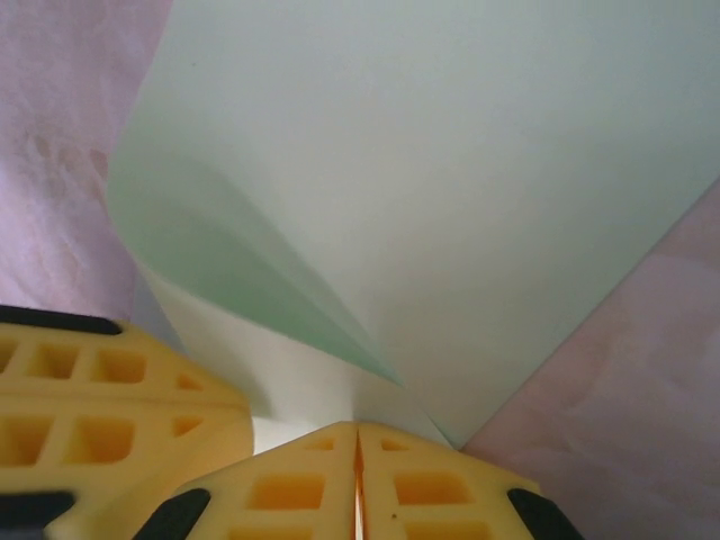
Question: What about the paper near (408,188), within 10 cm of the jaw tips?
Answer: yes

